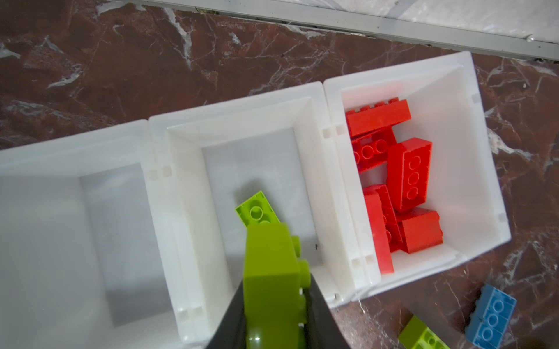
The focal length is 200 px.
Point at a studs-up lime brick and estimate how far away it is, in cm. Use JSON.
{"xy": [255, 211], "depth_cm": 19.4}
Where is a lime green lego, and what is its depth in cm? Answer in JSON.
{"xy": [276, 274], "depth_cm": 6.7}
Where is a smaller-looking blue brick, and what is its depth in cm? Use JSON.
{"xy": [490, 318], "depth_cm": 22.8}
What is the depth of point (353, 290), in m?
0.144
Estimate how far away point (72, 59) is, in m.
0.198
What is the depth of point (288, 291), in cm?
6.7
